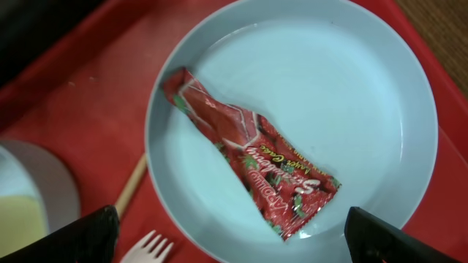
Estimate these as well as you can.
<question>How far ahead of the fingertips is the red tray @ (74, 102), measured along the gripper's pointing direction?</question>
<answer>9.7 centimetres</answer>
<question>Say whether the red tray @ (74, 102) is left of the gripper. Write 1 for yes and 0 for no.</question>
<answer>1</answer>
